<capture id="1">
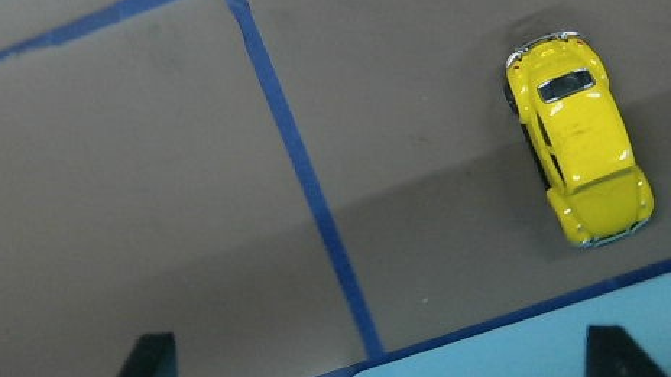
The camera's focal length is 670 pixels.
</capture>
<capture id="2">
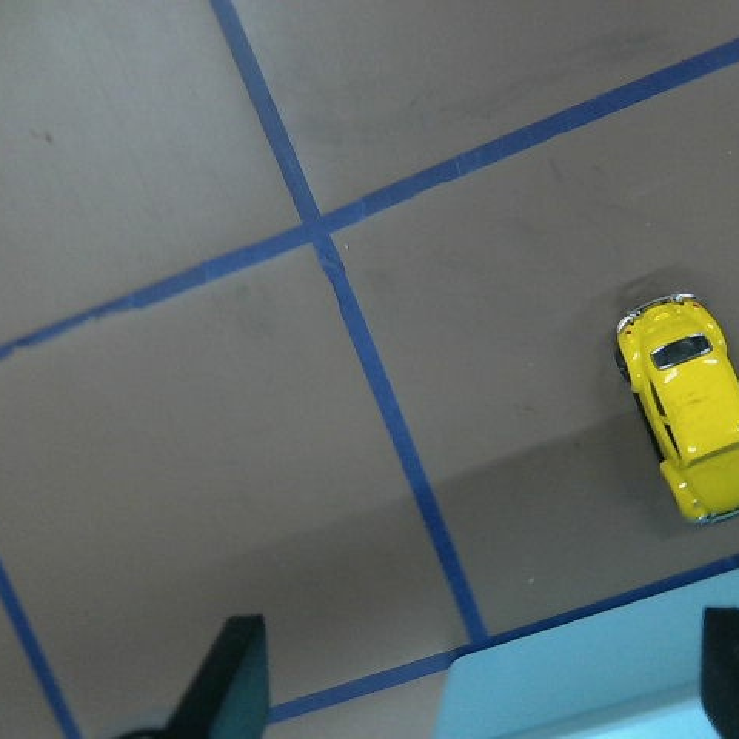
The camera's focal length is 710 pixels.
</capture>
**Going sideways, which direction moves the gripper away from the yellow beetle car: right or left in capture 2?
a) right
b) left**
b) left

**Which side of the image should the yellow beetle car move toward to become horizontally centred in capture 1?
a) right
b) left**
b) left

